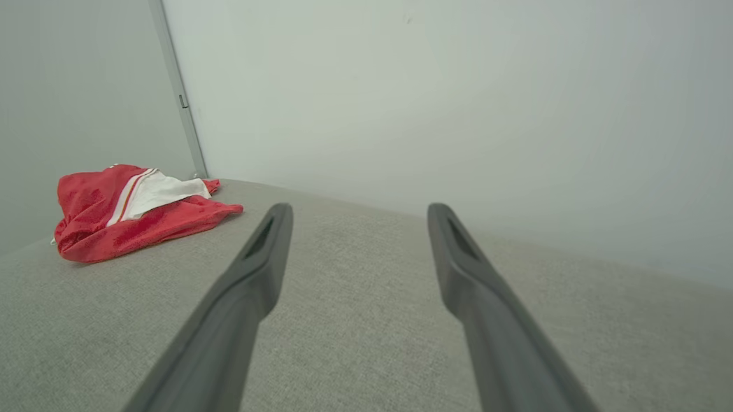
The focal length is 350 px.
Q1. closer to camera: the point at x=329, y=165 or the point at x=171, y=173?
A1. The point at x=329, y=165

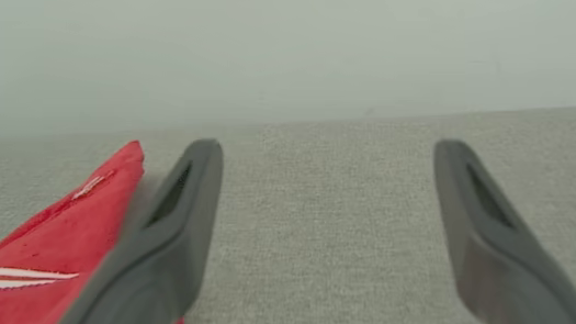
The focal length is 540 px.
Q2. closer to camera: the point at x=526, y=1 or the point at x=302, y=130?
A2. The point at x=302, y=130

